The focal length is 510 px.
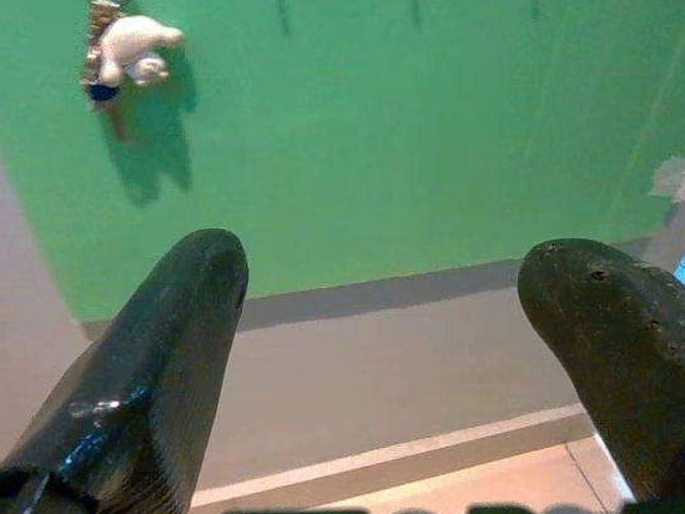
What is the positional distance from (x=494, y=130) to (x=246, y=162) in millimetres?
205

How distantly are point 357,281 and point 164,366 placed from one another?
429 mm

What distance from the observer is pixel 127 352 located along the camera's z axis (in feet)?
0.207

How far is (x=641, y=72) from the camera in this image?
411mm

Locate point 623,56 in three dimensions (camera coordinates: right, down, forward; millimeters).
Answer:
(228, -163, 397)

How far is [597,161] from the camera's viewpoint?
462 mm

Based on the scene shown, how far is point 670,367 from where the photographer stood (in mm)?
63

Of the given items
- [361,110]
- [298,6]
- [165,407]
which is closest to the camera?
[165,407]

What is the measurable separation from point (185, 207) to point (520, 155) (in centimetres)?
28.7

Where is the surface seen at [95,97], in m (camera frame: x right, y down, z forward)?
(-0.154, -0.099, 0.312)

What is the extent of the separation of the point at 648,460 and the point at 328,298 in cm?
44.3

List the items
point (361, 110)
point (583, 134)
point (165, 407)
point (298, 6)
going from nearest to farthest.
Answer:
point (165, 407) < point (298, 6) < point (361, 110) < point (583, 134)

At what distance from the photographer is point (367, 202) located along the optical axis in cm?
43.2

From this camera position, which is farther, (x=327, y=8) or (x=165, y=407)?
(x=327, y=8)

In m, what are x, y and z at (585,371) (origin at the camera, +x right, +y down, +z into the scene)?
(0.040, 0.019, 0.082)

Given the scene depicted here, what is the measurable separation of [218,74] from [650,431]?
32.9 centimetres

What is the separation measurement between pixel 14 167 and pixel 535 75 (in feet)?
1.278

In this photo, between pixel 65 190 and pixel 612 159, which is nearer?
pixel 65 190

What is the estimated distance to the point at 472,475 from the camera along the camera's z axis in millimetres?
821

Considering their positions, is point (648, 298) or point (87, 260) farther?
point (87, 260)

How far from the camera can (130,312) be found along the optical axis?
7.1cm

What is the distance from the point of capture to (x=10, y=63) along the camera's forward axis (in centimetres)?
30.4

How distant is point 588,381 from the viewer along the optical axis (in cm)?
8.2
